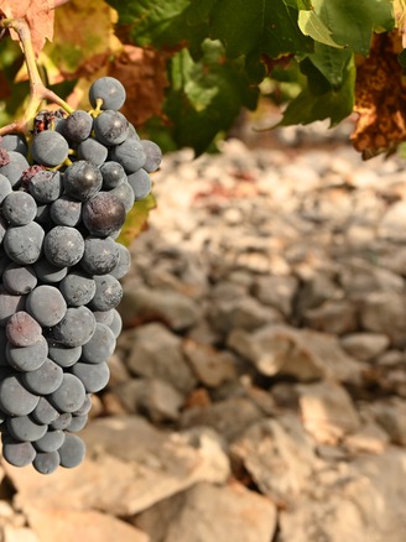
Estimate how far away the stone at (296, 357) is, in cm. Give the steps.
Opposite edges: (228, 345), (361, 362)
Physical span ≈ 14.0 cm
Span in pixels = √((361 - 228)² + (362 - 345)²) = 134 px
Focal length ≈ 1280 px
Depth = focal length · physical span / span in pixels = 1280 · 14.0 / 134 = 133.7 cm
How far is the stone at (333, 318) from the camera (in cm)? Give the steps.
Opposite edges: (303, 318), (357, 318)
Physical span ≈ 6.4 cm
Span in pixels = 357 - 303 = 54 px
Depth = focal length · physical span / span in pixels = 1280 · 6.4 / 54 = 151.7 cm
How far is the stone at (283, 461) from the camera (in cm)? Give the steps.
Opposite edges: (250, 425), (307, 493)
Physical span ≈ 7.2 cm
Span in pixels = √((307 - 250)² + (493 - 425)²) = 89 px
Depth = focal length · physical span / span in pixels = 1280 · 7.2 / 89 = 103.6 cm
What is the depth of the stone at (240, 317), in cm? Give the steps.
Opposite edges: (208, 320), (276, 311)
Physical span ≈ 8.0 cm
Span in pixels = √((276 - 208)² + (320 - 311)²) = 69 px
Depth = focal length · physical span / span in pixels = 1280 · 8.0 / 69 = 148.4 cm
